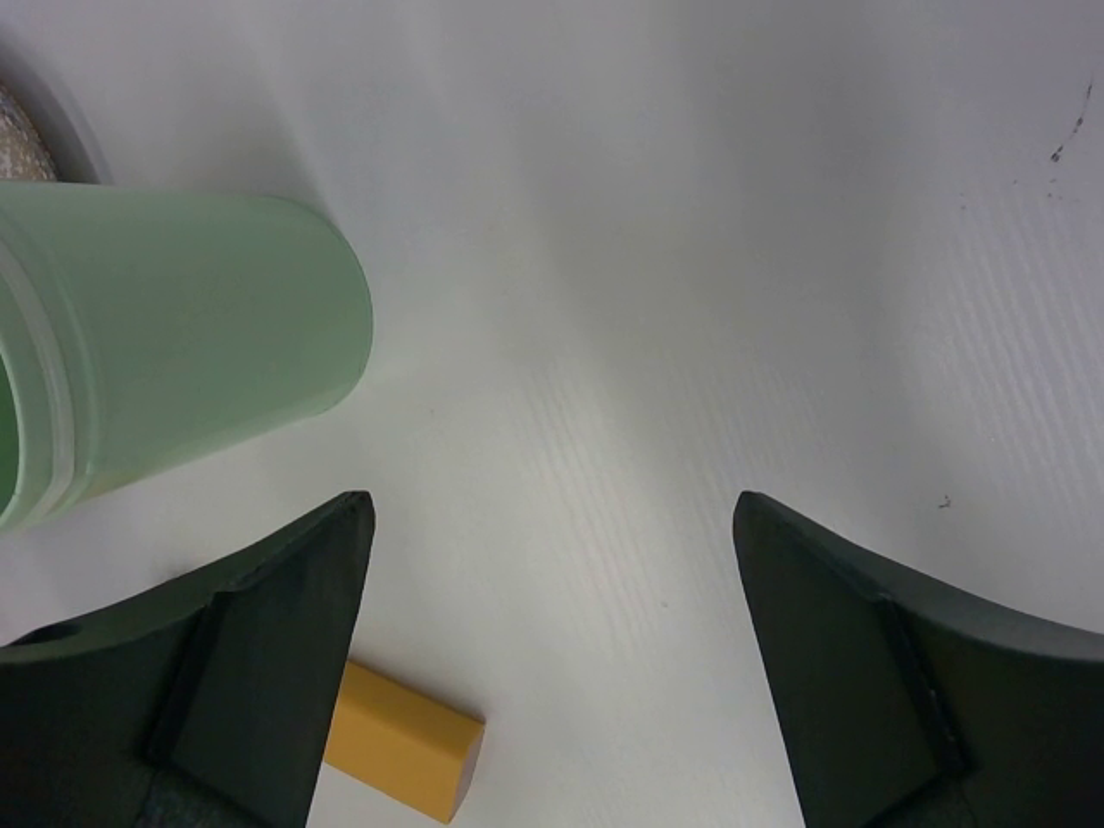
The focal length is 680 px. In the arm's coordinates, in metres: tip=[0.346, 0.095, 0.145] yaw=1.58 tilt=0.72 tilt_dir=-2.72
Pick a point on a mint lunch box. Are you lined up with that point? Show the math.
Mint lunch box: at (173, 345)
Going straight down, the gripper lands at: (666, 399)
Error right in the image ≈ -0.134 m
Error up in the image ≈ 0.030 m
Image right, in the arm's axes = (cos(yaw), sin(yaw)) = (cos(1.58), sin(1.58)) = (-0.009, 1.000)
Image up, in the arm's axes = (-sin(yaw), cos(yaw)) = (-1.000, -0.009)
Move = error right · image right + error up · image up = -0.134 · (-0.009, 1.000) + 0.030 · (-1.000, -0.009) = (-0.029, -0.134) m
Target = tip + move = (0.346, 0.095) + (-0.029, -0.134) = (0.317, -0.039) m
Distance to move = √((-0.029)² + (-0.134)²) = 0.137 m
Lined up (within 0.02 m)? 0.137 ≥ 0.02, so no
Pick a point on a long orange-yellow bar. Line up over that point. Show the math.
Long orange-yellow bar: at (404, 742)
Going straight down, the gripper lands at: (666, 399)
Error right in the image ≈ -0.121 m
Error up in the image ≈ -0.173 m
Image right, in the arm's axes = (cos(yaw), sin(yaw)) = (cos(1.58), sin(1.58)) = (-0.009, 1.000)
Image up, in the arm's axes = (-sin(yaw), cos(yaw)) = (-1.000, -0.009)
Move = error right · image right + error up · image up = -0.121 · (-0.009, 1.000) + (-0.173) · (-1.000, -0.009) = (0.174, -0.119) m
Target = tip + move = (0.346, 0.095) + (0.174, -0.119) = (0.520, -0.024) m
Distance to move = √(0.174² + (-0.119)²) = 0.211 m
Lined up to begin with (within 0.02 m)? 0.211 ≥ 0.02, so no
